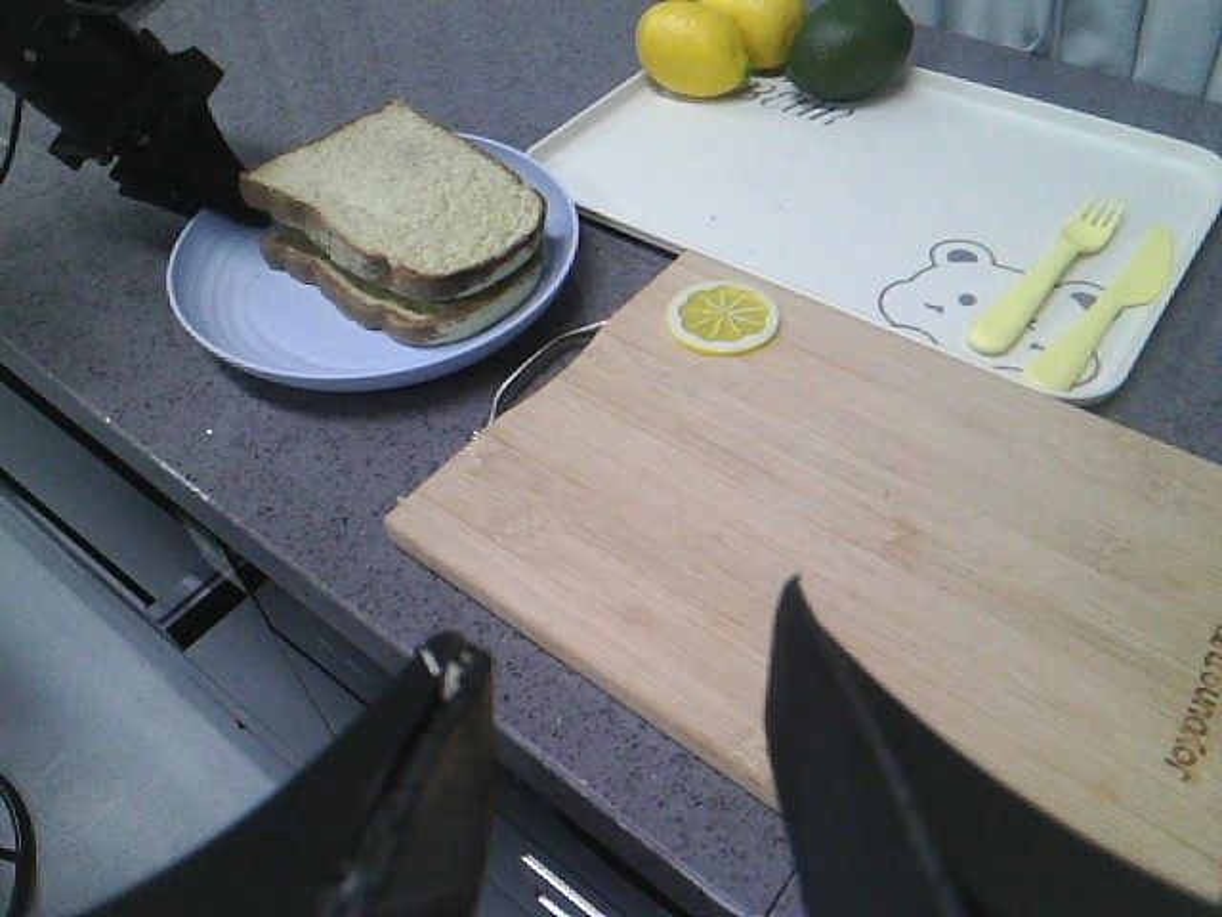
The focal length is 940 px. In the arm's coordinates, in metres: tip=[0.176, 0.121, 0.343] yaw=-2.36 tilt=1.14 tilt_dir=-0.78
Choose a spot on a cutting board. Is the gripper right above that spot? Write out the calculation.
Cutting board: pixel (1007, 553)
Where the gripper would land: below the picture
Error right in the picture ≈ 0.151 m
Error up in the picture ≈ 0.178 m
Picture right, in the arm's axes = (cos(yaw), sin(yaw)) = (cos(-2.36), sin(-2.36)) = (-0.710, -0.704)
Picture up, in the arm's axes = (-sin(yaw), cos(yaw)) = (0.704, -0.710)
Move = error right × picture right + error up × picture up = 0.151 × (-0.710, -0.704) + 0.178 × (0.704, -0.710) = (0.018, -0.233) m
Target = tip + move = (0.176, 0.121) + (0.018, -0.233) = (0.194, -0.112) m
Distance to move = √(0.018² + (-0.233)²) = 0.234 m
Lined up (within 0.02 m)? 0.234 ≥ 0.02, so no
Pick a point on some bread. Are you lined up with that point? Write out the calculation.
Bread: pixel (422, 214)
Where the gripper would land: below the picture
Error right in the picture ≈ -0.106 m
Error up in the picture ≈ 0.374 m
Picture right, in the arm's axes = (cos(yaw), sin(yaw)) = (cos(-2.36), sin(-2.36)) = (-0.710, -0.704)
Picture up, in the arm's axes = (-sin(yaw), cos(yaw)) = (0.704, -0.710)
Move = error right × picture right + error up × picture up = -0.106 × (-0.710, -0.704) + 0.374 × (0.704, -0.710) = (0.339, -0.191) m
Target = tip + move = (0.176, 0.121) + (0.339, -0.191) = (0.515, -0.070) m
Distance to move = √(0.339² + (-0.191)²) = 0.389 m
Lined up (within 0.02 m)? 0.389 ≥ 0.02, so no
